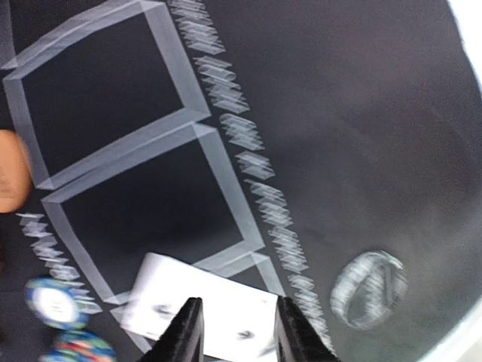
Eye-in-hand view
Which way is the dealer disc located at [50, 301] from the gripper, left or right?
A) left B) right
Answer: A
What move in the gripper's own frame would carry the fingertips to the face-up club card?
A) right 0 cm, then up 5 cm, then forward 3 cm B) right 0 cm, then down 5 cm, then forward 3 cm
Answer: B
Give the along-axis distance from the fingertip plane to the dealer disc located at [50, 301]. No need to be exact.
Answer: 1 cm
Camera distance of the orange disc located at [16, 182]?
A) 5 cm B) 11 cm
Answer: B
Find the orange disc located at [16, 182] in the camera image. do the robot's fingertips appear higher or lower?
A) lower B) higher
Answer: A
